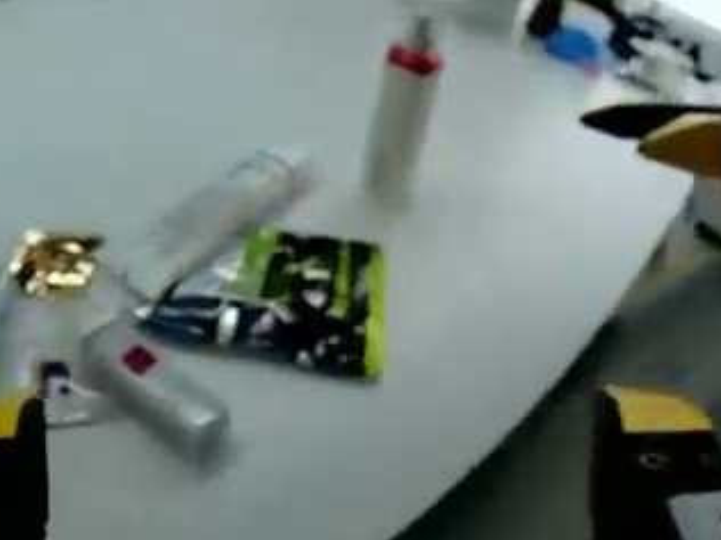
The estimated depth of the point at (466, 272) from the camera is 362 mm.
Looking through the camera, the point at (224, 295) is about 296 mm away.
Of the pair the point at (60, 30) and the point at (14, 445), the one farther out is the point at (60, 30).
